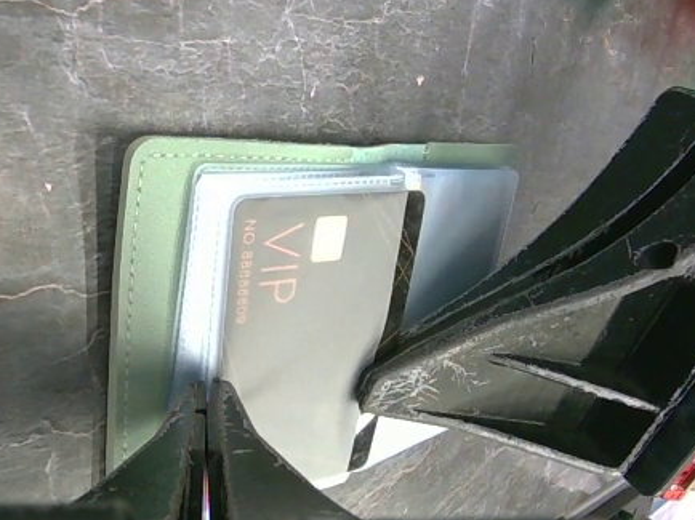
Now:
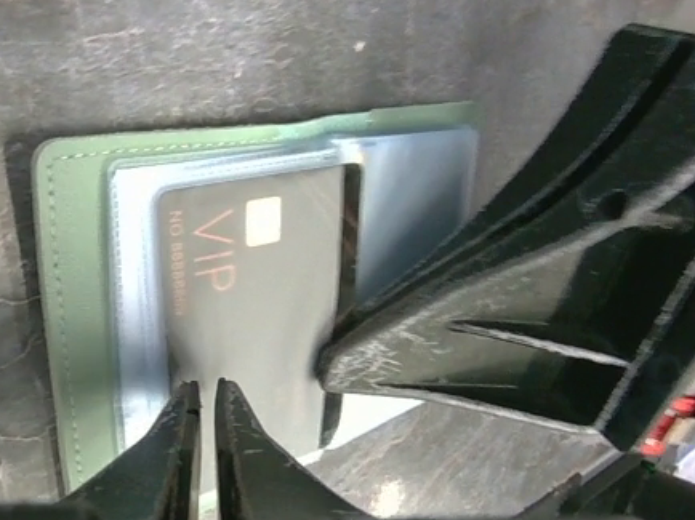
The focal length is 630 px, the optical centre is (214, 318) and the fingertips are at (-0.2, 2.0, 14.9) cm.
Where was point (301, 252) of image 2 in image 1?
[359, 272]
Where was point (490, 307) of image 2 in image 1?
[531, 343]
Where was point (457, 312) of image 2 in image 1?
[499, 346]
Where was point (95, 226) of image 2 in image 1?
[174, 227]
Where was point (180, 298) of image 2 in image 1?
[242, 306]
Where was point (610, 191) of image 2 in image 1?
[660, 241]
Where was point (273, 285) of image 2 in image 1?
[328, 303]
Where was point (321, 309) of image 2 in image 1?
[369, 331]
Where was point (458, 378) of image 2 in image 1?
[491, 411]
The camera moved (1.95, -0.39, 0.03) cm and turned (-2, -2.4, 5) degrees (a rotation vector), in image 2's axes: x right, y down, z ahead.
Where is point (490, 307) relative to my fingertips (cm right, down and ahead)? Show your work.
Same point in image 1: (531, 343)
Lens distortion: small
With the camera's turn undone = (531, 343) rotated by (2, 2.4, -5) degrees = (565, 292)
Disparity in x = 565 - 490 = 75 px
Pixels from centre = 565 - 214 = 351 px
Depth = (focal length · move right - pixels from centre · move ahead) / disparity = (630 · 1.95 - 351 · 0.03) / 75 = (1228.5 - 10.53) / 75 = 1217.97 / 75 = 16.2 cm
Right of the camera = (x - centre x) · depth / focal length = (490 - 214) · 16.2 / 630 = 7.1 cm
Down from the camera = (y - centre y) · depth / focal length = (307 - 318) · 16.2 / 630 = -0.3 cm
From the fingertips = (right, down, depth) - fingertips = (7.1, -0.3, 16.2) - (-0.2, 2.0, 14.9) = (7.3, -2.3, 1.3) cm
Between the fingers? no
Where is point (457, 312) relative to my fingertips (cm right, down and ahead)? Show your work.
Same point in image 1: (499, 346)
Lens distortion: small
With the camera's turn undone = (499, 346) rotated by (2, 2.4, -5) degrees = (532, 298)
Disparity in x = 532 - 457 = 75 px
Pixels from centre = 532 - 214 = 318 px
Depth = (focal length · move right - pixels from centre · move ahead) / disparity = (630 · 1.95 - 318 · 0.03) / 75 = (1228.5 - 9.54) / 75 = 1218.96 / 75 = 16.3 cm
Right of the camera = (x - centre x) · depth / focal length = (457 - 214) · 16.3 / 630 = 6.3 cm
Down from the camera = (y - centre y) · depth / focal length = (312 - 318) · 16.3 / 630 = -0.2 cm
From the fingertips = (right, down, depth) - fingertips = (6.3, -0.2, 16.3) - (-0.2, 2.0, 14.9) = (6.5, -2.2, 1.4) cm
Between the fingers? no
